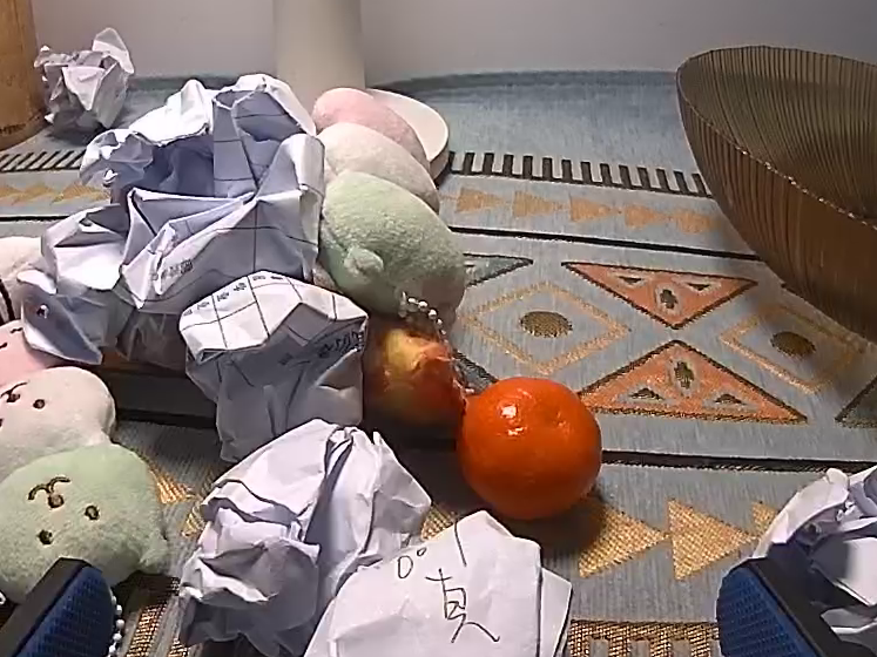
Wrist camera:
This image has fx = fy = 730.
To reach the orange seen at (531, 448), does the plush toys seen at (42, 440) need to go left or right, judging by the image?
(A) right
(B) left
A
Is the width of the orange seen at (531, 448) small enough for fingers that open to 2cm?
(A) No
(B) Yes
A
